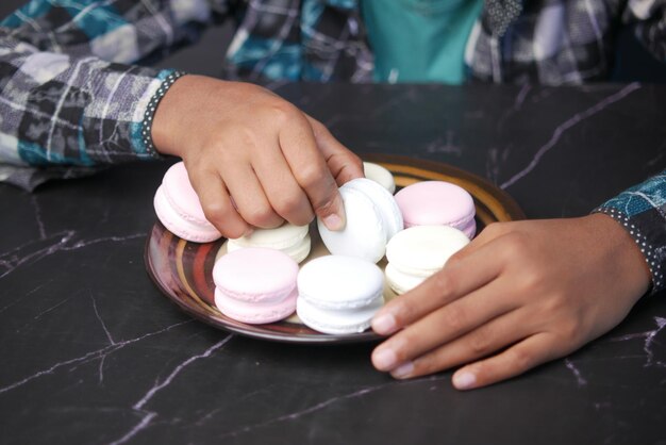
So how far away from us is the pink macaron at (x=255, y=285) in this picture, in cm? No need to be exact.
approx. 65 cm
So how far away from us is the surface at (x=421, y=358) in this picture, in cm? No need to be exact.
approx. 63 cm
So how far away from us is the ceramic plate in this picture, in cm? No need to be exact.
approx. 73 cm
